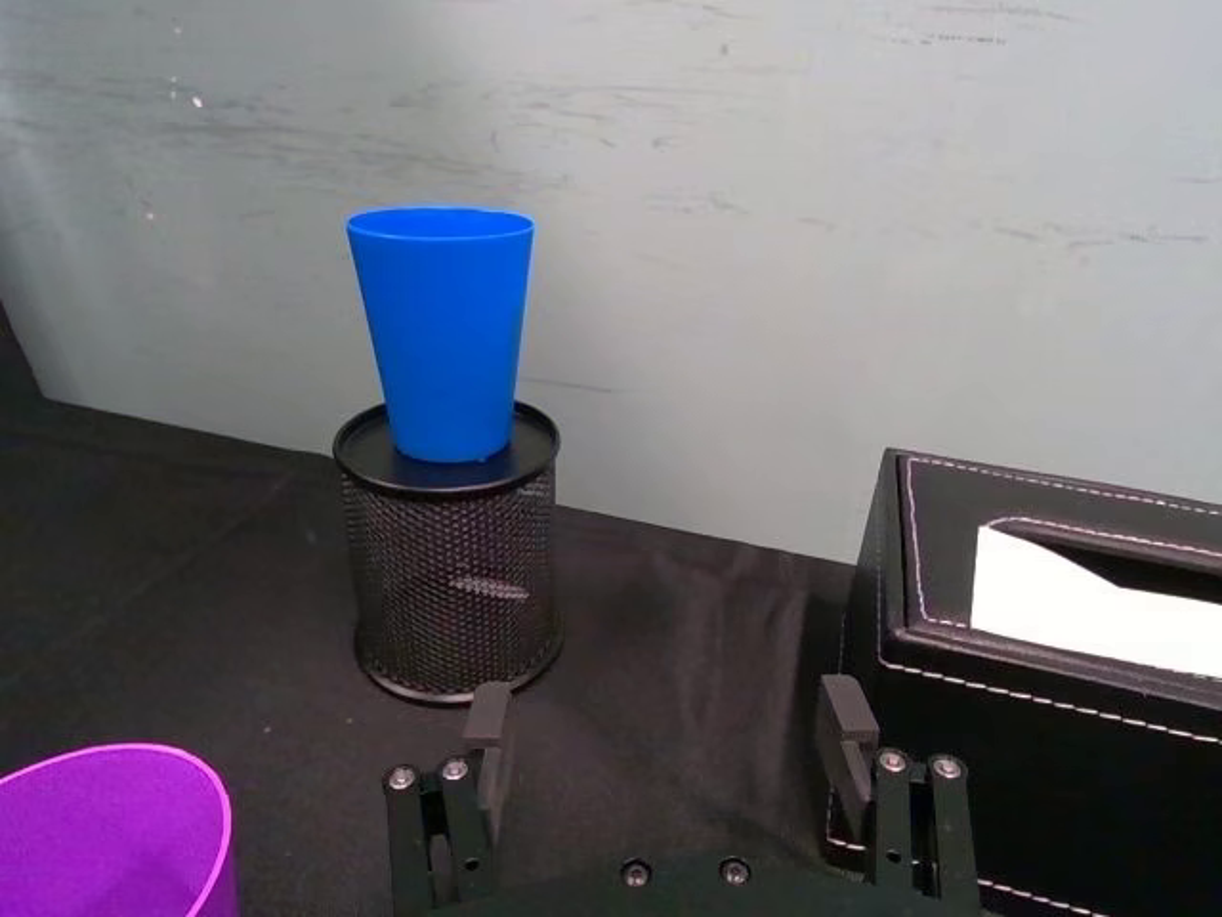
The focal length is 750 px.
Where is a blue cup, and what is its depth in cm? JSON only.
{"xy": [443, 272], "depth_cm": 23.2}
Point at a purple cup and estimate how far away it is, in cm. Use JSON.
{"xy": [111, 830], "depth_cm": 16.9}
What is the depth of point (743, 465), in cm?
73.4
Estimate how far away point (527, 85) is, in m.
0.63
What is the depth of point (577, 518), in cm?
42.5
